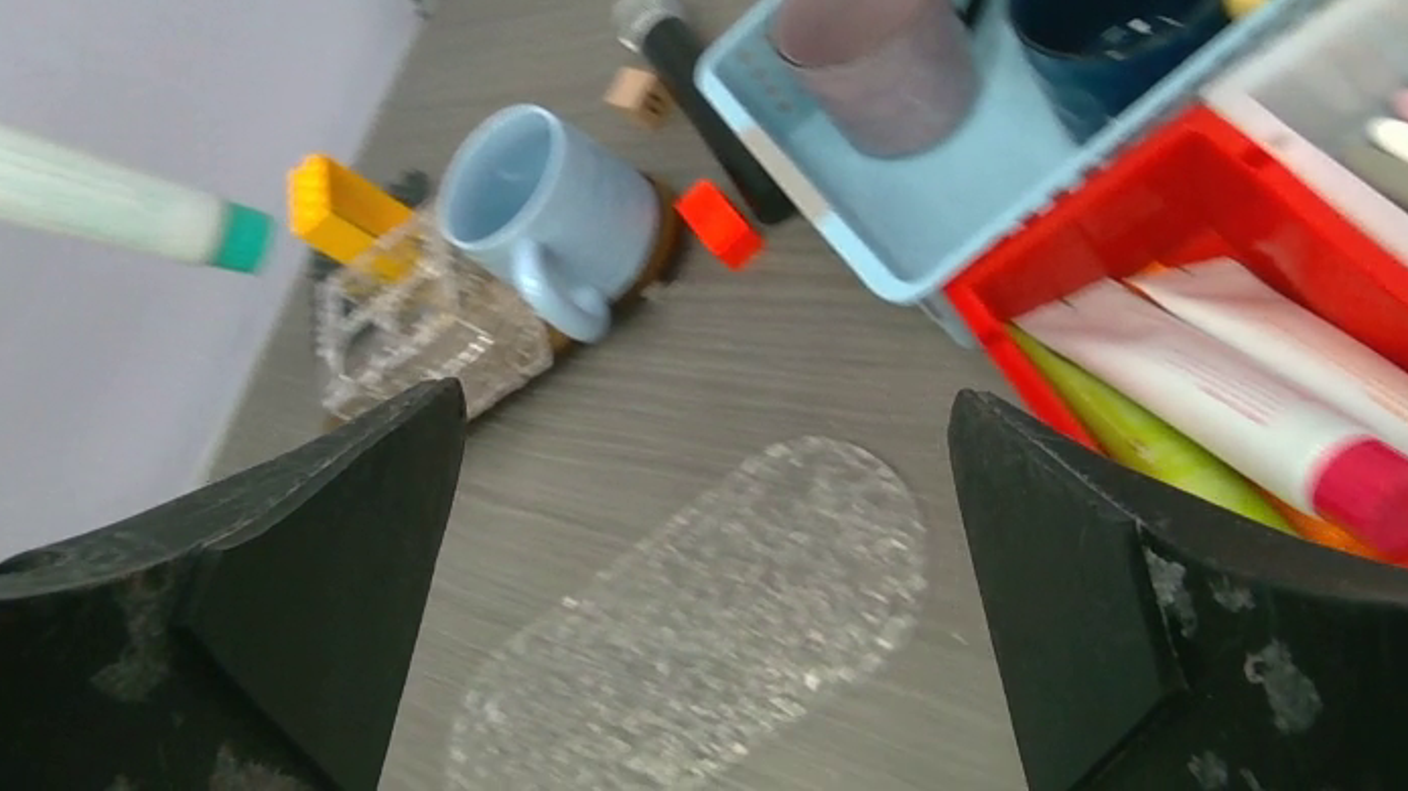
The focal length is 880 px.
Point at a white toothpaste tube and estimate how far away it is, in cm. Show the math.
Position in the image: (1283, 437)
Edge pixels: (1210, 449), (1260, 370)
Apparent size = sqrt((1260 - 1210)**2 + (449 - 370)**2) = 93 px
Real size ~ 3.0 cm
Distance from the camera = focal length * real size / apparent size = 880 * 3.0 / 93 = 28.4 cm
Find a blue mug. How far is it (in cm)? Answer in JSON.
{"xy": [548, 207], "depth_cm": 46.3}
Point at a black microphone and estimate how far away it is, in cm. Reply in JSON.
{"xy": [656, 35], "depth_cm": 58.8}
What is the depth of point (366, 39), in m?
0.913
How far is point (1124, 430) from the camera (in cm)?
31.5
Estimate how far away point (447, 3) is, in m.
0.858
